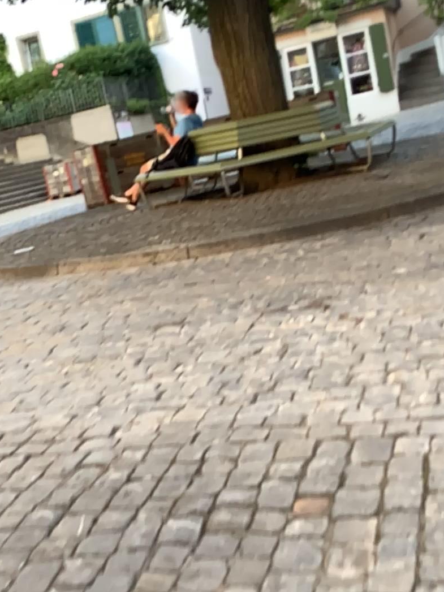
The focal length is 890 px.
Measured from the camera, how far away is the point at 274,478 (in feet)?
9.37

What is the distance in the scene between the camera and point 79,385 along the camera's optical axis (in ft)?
13.6

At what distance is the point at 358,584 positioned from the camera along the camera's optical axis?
7.18 feet

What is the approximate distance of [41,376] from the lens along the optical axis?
4403mm

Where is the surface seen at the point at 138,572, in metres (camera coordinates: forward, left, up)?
(2.42, 0.23, -0.76)

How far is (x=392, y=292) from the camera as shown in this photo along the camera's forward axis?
470 cm

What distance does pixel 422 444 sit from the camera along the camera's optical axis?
290cm

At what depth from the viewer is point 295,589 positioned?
2218 mm

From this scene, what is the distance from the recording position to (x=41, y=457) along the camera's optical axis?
11.0 feet

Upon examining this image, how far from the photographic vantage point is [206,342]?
174 inches
